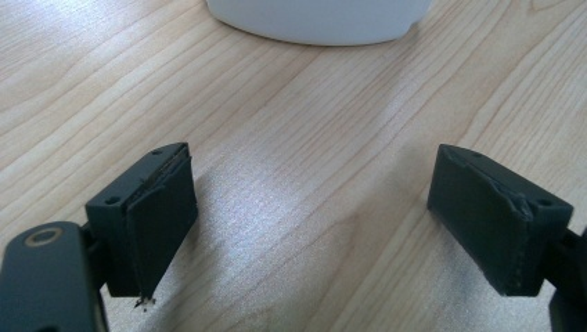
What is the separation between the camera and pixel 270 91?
12.2cm

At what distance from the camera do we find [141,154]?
0.109 m

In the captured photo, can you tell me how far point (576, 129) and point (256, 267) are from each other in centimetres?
13.4

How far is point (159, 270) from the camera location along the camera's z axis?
74 millimetres

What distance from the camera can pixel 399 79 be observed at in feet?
0.415

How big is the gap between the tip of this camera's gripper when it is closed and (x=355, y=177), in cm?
1.3

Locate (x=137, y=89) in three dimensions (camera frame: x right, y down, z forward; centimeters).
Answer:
(-6.3, -3.1, 12.1)

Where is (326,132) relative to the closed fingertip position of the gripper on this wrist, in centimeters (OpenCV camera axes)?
(0.2, -1.9, 0.3)

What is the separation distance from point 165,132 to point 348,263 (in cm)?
8.1

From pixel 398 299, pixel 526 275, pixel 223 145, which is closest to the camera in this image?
pixel 526 275

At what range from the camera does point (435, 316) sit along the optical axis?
3.51 inches

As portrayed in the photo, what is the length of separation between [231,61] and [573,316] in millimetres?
130

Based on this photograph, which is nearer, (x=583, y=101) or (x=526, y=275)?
(x=526, y=275)

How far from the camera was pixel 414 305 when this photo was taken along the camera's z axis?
90mm

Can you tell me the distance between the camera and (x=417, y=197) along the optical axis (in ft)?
0.345

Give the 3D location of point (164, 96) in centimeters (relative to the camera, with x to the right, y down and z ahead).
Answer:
(-5.1, -2.8, 12.0)

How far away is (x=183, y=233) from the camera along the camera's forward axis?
8.8 centimetres

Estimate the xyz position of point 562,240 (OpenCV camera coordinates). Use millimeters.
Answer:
(55, 15, 61)

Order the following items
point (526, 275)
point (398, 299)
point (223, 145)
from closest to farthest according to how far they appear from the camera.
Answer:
1. point (526, 275)
2. point (398, 299)
3. point (223, 145)

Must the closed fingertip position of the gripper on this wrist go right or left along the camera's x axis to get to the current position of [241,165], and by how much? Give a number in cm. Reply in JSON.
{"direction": "left", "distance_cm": 2.9}

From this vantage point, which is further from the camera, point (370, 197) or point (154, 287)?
point (370, 197)

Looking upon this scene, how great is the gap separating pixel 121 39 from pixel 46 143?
5.5 centimetres

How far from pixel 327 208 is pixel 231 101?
57 mm

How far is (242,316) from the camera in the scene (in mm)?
88

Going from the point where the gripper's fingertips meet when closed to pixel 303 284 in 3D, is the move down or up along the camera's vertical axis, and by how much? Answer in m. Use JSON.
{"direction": "down", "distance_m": 0.030}

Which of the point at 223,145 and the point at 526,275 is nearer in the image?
the point at 526,275

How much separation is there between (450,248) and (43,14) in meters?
0.197
